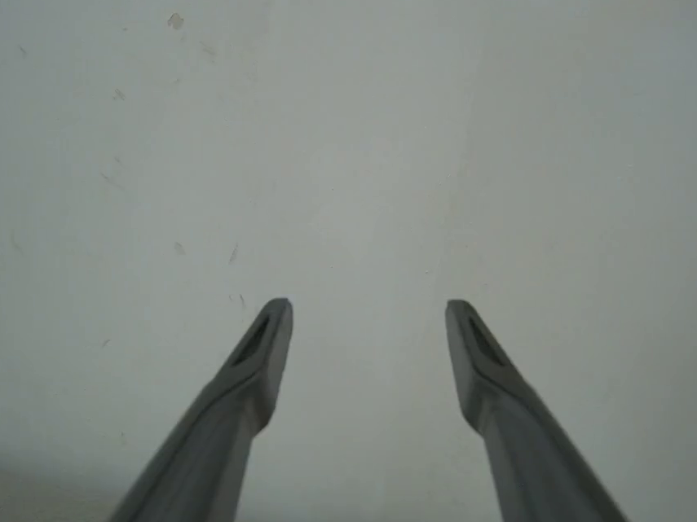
Guess how far pixel (380, 353) is from the lens. Use m. Reply in plain English.
=> Looks like 0.430 metres.
From the camera, how far is pixel (385, 36)? Use m. Reply in plain English.
=> The camera is 0.371 metres from pixel (385, 36).
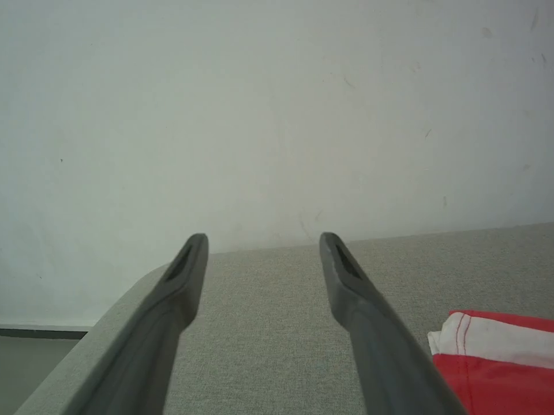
Guess how far pixel (528, 203) is from the lens. Use m. Reply in plain English.
=> Looks like 0.447 metres.
From the camera, how far is pixel (111, 268)? Use m. Reply in plain English.
=> The camera is 0.669 metres from pixel (111, 268).
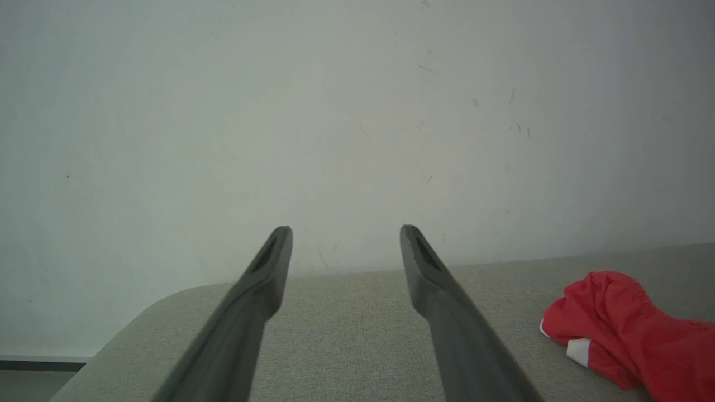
Guess how far pixel (305, 85) is from the lens. Use m. Reply in plain English.
=> Looks like 0.423 metres.
From the camera, how far is pixel (349, 249)? Use m. Reply in plain English.
=> The camera is 0.521 metres from pixel (349, 249).
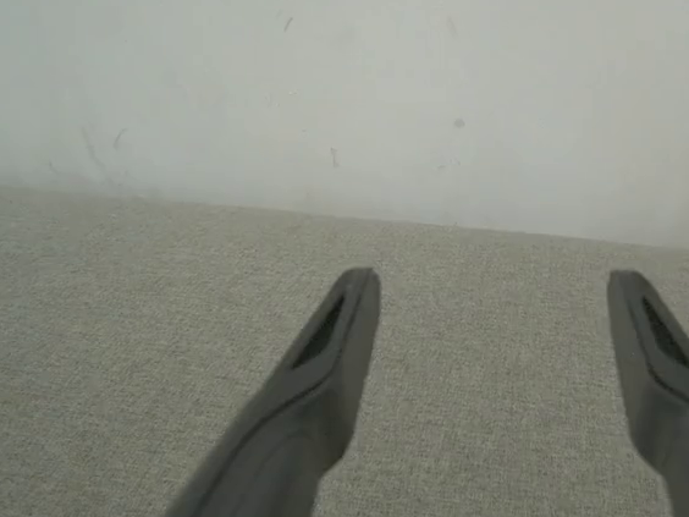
Guess how far pixel (575, 62) is from the lens. Use m. Reply in plain English.
=> Looks like 0.432 metres.
From the camera, how far is pixel (393, 203)? Use m. Reply in plain English.
=> The camera is 0.568 metres from pixel (393, 203).
